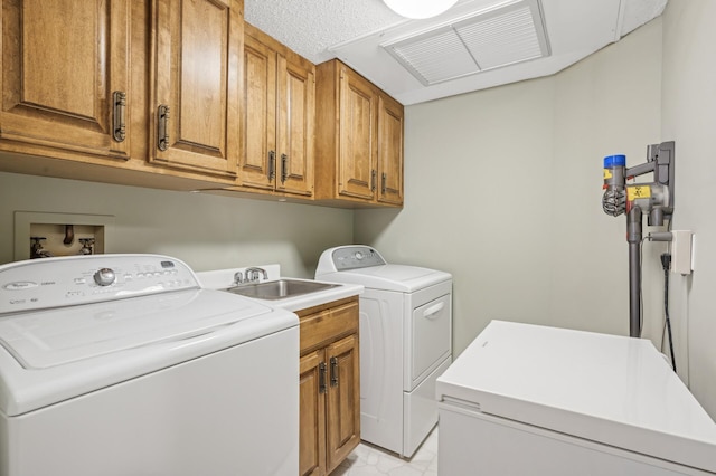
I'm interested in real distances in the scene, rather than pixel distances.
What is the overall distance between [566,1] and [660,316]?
1.48m

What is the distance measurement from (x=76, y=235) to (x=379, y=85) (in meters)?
1.95

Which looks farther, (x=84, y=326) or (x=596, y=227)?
(x=596, y=227)

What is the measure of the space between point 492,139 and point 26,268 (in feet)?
8.32

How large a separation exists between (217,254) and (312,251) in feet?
2.59

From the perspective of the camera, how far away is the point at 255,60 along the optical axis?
170 centimetres

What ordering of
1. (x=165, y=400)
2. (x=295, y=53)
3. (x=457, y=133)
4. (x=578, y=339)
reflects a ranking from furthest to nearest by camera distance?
(x=457, y=133) > (x=295, y=53) > (x=578, y=339) > (x=165, y=400)

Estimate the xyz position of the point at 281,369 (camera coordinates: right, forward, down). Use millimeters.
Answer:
(-253, 1125, 434)

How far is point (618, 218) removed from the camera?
1857 millimetres

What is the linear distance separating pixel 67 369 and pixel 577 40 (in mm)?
2466

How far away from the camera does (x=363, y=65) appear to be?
6.88 feet

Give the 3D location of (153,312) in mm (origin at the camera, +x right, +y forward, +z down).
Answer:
(-638, 1065, 232)

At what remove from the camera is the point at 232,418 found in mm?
958

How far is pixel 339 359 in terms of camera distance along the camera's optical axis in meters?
1.74

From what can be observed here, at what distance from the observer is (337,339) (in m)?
1.72

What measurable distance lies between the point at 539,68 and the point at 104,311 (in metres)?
2.53

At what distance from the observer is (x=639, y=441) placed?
2.24 feet

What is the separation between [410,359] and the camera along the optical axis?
1953mm

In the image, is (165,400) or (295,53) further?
(295,53)

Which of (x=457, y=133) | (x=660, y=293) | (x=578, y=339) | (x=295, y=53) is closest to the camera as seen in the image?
(x=578, y=339)

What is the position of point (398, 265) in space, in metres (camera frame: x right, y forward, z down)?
(0.33, 2.72, 0.22)

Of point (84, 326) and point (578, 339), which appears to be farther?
point (578, 339)

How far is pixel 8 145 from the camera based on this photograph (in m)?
0.90
